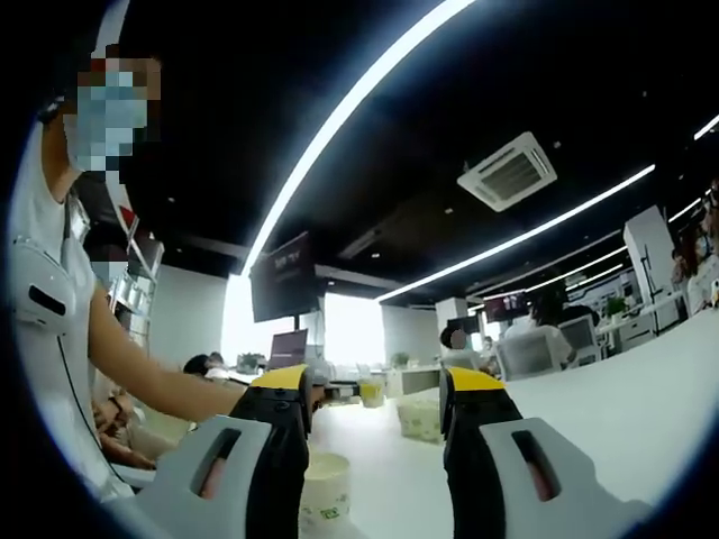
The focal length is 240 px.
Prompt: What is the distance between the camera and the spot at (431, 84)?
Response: about 1.56 metres

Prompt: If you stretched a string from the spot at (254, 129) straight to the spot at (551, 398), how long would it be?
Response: about 2.79 metres

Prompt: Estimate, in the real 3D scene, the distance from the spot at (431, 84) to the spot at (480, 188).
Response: about 1.20 metres

